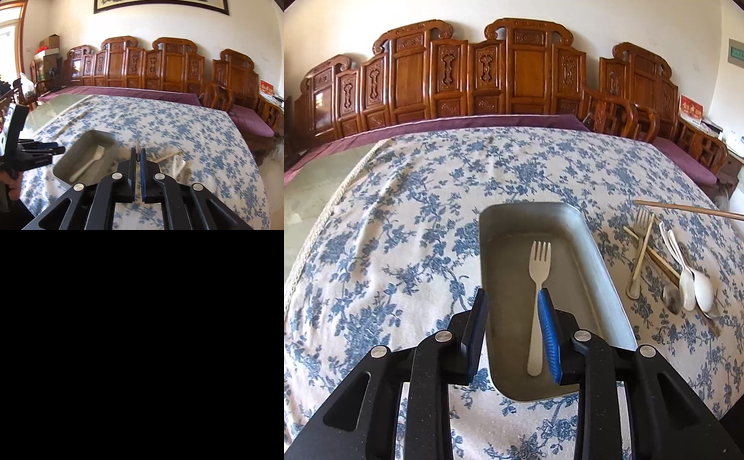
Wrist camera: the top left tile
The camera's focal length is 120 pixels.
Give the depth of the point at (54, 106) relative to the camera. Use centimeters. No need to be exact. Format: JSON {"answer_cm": 72}
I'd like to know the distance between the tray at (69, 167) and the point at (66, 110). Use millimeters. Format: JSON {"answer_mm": 458}
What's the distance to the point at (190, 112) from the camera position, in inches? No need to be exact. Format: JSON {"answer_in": 25}
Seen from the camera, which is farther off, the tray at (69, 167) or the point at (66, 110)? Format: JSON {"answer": "point at (66, 110)"}
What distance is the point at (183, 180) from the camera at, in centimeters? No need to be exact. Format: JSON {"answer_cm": 28}
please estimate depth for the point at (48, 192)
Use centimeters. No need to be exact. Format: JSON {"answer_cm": 20}
